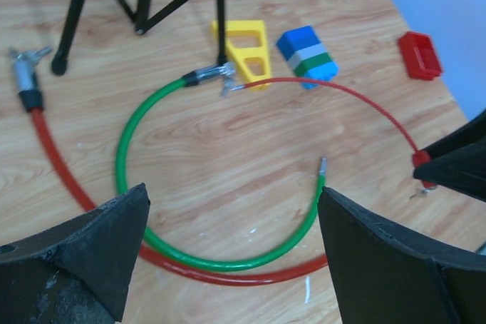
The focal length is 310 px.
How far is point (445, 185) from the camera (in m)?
0.328
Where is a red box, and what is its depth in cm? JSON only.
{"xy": [420, 56], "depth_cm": 64.9}
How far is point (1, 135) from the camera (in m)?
0.341
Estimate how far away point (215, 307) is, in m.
0.360
